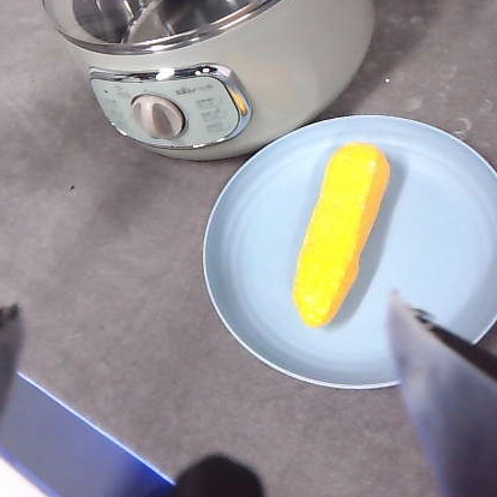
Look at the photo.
Along where the gripper points, the separation between its tips and the light-blue plate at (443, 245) is 20.4 centimeters.
For alignment with the glossy yellow corn cob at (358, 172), the direction of travel is right.
Looking down the gripper's axis, the fingertips are behind the glossy yellow corn cob by 22.8 centimeters.
The lateral correction needed for the light-blue plate is to the right.
